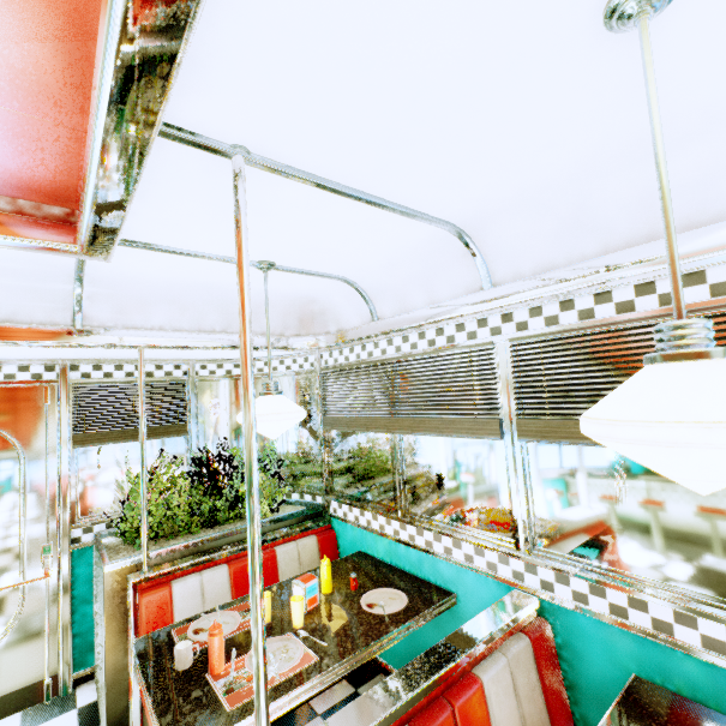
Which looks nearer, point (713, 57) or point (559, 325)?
point (713, 57)

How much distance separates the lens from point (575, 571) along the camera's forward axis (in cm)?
192

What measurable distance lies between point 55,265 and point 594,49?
2.69 meters

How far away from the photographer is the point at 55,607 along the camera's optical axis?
10.2 ft

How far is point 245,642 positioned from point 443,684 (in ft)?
3.77

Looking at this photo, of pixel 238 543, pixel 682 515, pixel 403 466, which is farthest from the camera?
pixel 238 543

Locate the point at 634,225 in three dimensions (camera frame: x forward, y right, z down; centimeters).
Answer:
(164, 116, -59)

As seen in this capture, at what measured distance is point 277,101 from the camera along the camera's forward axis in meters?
1.11

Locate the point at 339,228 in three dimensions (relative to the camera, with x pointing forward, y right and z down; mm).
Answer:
(1993, -124, -696)

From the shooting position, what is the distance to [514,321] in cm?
219

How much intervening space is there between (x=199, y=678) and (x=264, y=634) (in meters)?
1.10

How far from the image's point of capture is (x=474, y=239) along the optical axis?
210 cm

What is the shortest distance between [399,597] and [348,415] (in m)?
1.49

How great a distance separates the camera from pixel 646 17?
2.83ft

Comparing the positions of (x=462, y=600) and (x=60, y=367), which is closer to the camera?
(x=462, y=600)

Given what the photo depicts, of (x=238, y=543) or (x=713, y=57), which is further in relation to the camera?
(x=238, y=543)

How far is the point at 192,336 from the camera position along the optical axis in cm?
291

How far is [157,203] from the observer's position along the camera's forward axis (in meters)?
1.63

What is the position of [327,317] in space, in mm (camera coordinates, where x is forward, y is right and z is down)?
(3409, -319, -403)

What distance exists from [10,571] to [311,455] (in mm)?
2515

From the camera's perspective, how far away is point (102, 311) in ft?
8.40

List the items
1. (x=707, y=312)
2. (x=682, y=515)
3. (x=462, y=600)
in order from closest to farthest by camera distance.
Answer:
1. (x=707, y=312)
2. (x=682, y=515)
3. (x=462, y=600)

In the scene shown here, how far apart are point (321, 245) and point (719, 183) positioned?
5.70 ft
